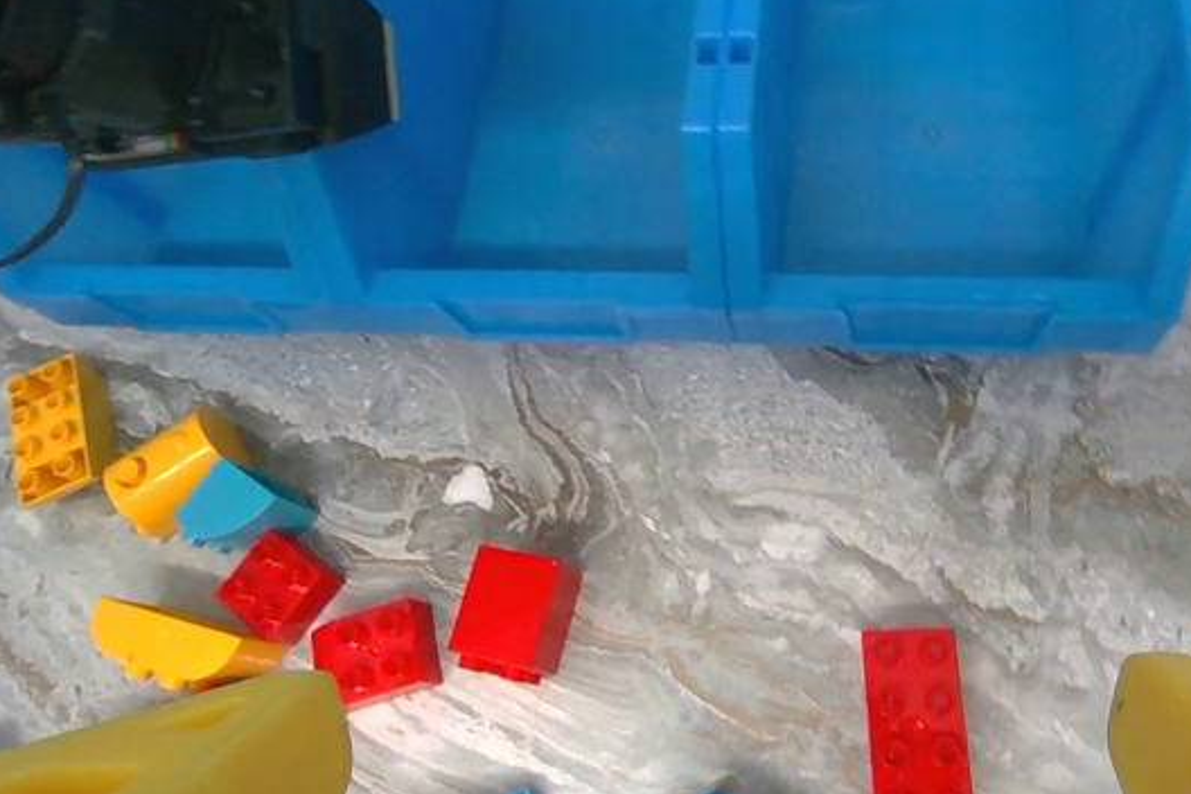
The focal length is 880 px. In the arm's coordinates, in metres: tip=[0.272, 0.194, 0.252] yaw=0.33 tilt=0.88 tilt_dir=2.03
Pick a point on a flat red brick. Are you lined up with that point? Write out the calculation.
Flat red brick: at (921, 729)
Spot straight below the gripper: (828, 748)
Gap right in the picture: about 0.031 m
Gap up in the picture: about 0.004 m
Picture right, in the arm's axes = (cos(yaw), sin(yaw)) = (cos(0.33), sin(0.33)) = (0.946, 0.324)
Picture up, in the arm's axes = (-sin(yaw), cos(yaw)) = (-0.324, 0.946)
Move = gap right * picture right + gap up * picture up = 0.031 * (0.946, 0.324) + 0.004 * (-0.324, 0.946) = (0.028, 0.014) m
Goal = tip + move = (0.272, 0.194) + (0.028, 0.014) = (0.300, 0.208) m
Distance to move = sqrt(0.028^2 + 0.014^2) = 0.031 m
Lined up (within 0.02 m)? 0.031 >= 0.02, so no
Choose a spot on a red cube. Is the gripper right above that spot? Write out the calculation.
Red cube: at (515, 612)
Spot straight below the gripper: (828, 748)
Gap right in the picture: about -0.104 m
Gap up in the picture: about 0.044 m
Picture right, in the arm's axes = (cos(yaw), sin(yaw)) = (cos(0.33), sin(0.33)) = (0.946, 0.324)
Picture up, in the arm's axes = (-sin(yaw), cos(yaw)) = (-0.324, 0.946)
Move = gap right * picture right + gap up * picture up = -0.104 * (0.946, 0.324) + 0.044 * (-0.324, 0.946) = (-0.113, 0.008) m
Goal = tip + move = (0.272, 0.194) + (-0.113, 0.008) = (0.159, 0.202) m
Distance to move = sqrt((-0.113)^2 + 0.008^2) = 0.113 m
Lined up (within 0.02 m)? 0.113 >= 0.02, so no
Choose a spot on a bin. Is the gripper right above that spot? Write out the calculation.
Bin: at (964, 55)
Spot straight below the gripper: (828, 748)
Gap right in the picture: about 0.080 m
Gap up in the picture: about 0.286 m
Picture right, in the arm's axes = (cos(yaw), sin(yaw)) = (cos(0.33), sin(0.33)) = (0.946, 0.324)
Picture up, in the arm's axes = (-sin(yaw), cos(yaw)) = (-0.324, 0.946)
Move = gap right * picture right + gap up * picture up = 0.080 * (0.946, 0.324) + 0.286 * (-0.324, 0.946) = (-0.017, 0.296) m
Goal = tip + move = (0.272, 0.194) + (-0.017, 0.296) = (0.255, 0.490) m
Distance to move = sqrt((-0.017)^2 + 0.296^2) = 0.296 m
Lined up (within 0.02 m)? 0.296 >= 0.02, so no
